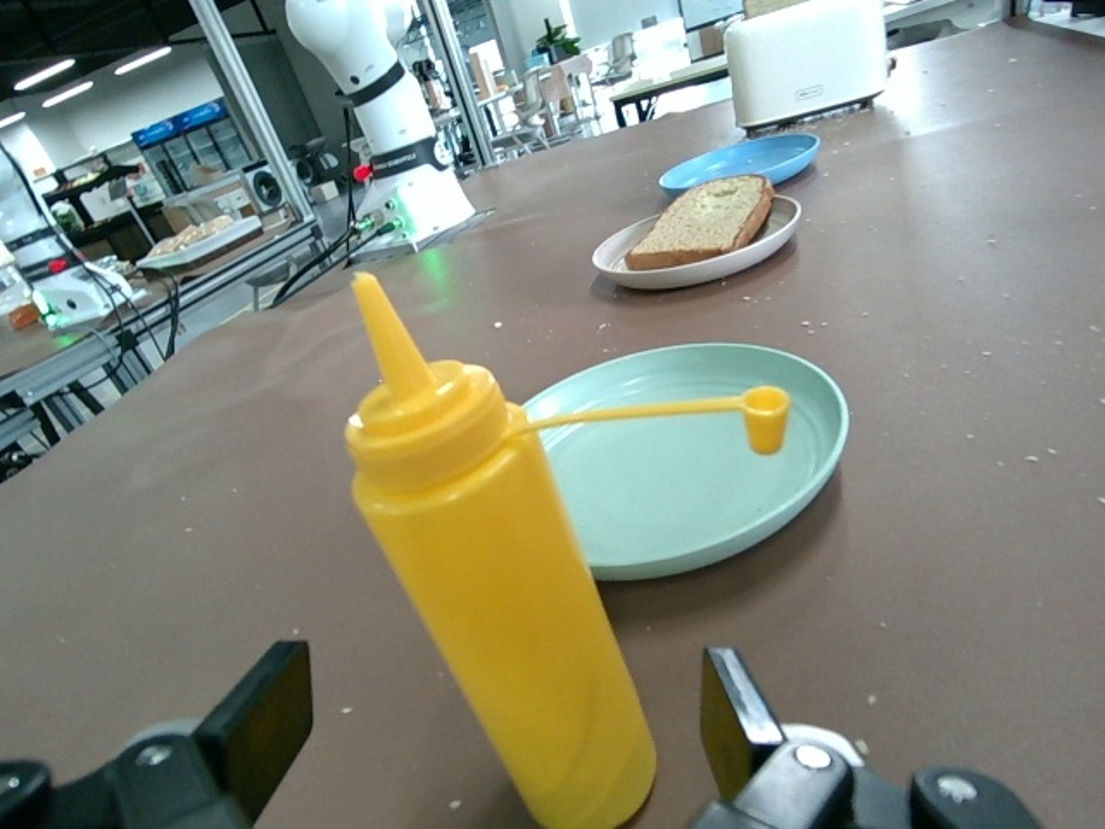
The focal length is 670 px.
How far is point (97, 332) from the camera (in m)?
1.394
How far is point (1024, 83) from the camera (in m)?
0.861
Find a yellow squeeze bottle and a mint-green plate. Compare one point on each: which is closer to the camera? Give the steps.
Yellow squeeze bottle: at (454, 487), depth ≈ 14.8 cm
Mint-green plate: at (669, 496), depth ≈ 33.6 cm
Compare the depths: 14.8 < 33.6
Closer to the camera: yellow squeeze bottle
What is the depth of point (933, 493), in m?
0.292
